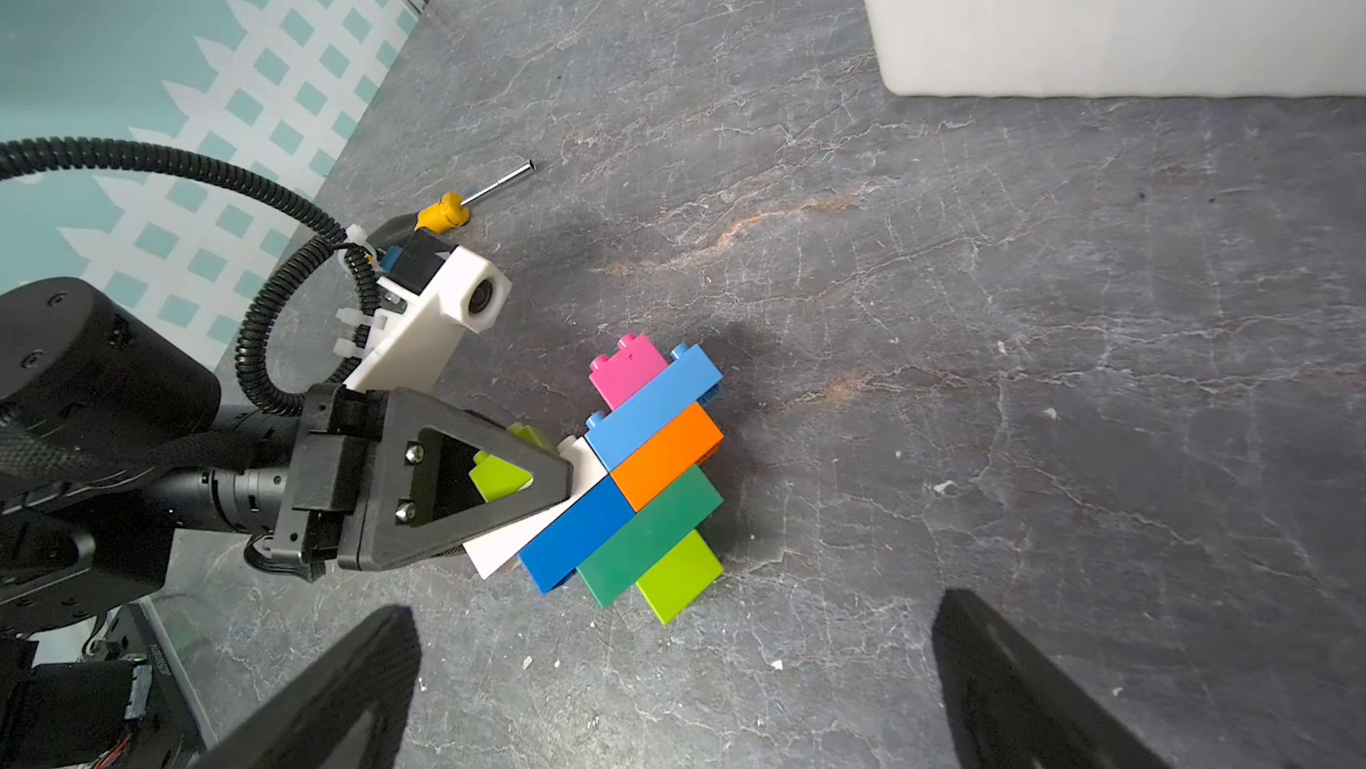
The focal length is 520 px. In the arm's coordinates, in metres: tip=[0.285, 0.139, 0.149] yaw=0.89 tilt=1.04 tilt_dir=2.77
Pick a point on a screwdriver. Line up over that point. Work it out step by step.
Screwdriver: at (447, 212)
Going straight down, the gripper lands at: (826, 653)
Offset right in the picture: about -0.268 m
Offset up in the picture: about 0.302 m
Picture right, in the arm's axes = (cos(yaw), sin(yaw)) = (cos(0.89), sin(0.89)) = (0.629, 0.777)
Picture up, in the arm's axes = (-sin(yaw), cos(yaw)) = (-0.777, 0.629)
Move = offset right * picture right + offset up * picture up = -0.268 * (0.629, 0.777) + 0.302 * (-0.777, 0.629) = (-0.403, -0.018) m
Goal = tip + move = (0.285, 0.139) + (-0.403, -0.018) = (-0.118, 0.121) m
Length of the move = sqrt((-0.403)^2 + (-0.018)^2) = 0.403 m
Lined up before the move (within 0.02 m)? 0.403 >= 0.02, so no
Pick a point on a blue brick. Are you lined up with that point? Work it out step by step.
Blue brick: at (600, 513)
Going straight down, the gripper lands at: (826, 653)
Offset right in the picture: about -0.070 m
Offset up in the picture: about 0.045 m
Picture right, in the arm's axes = (cos(yaw), sin(yaw)) = (cos(0.89), sin(0.89)) = (0.629, 0.777)
Picture up, in the arm's axes = (-sin(yaw), cos(yaw)) = (-0.777, 0.629)
Move = offset right * picture right + offset up * picture up = -0.070 * (0.629, 0.777) + 0.045 * (-0.777, 0.629) = (-0.079, -0.026) m
Goal = tip + move = (0.285, 0.139) + (-0.079, -0.026) = (0.206, 0.113) m
Length of the move = sqrt((-0.079)^2 + (-0.026)^2) = 0.083 m
Lined up (within 0.02 m)? 0.083 >= 0.02, so no
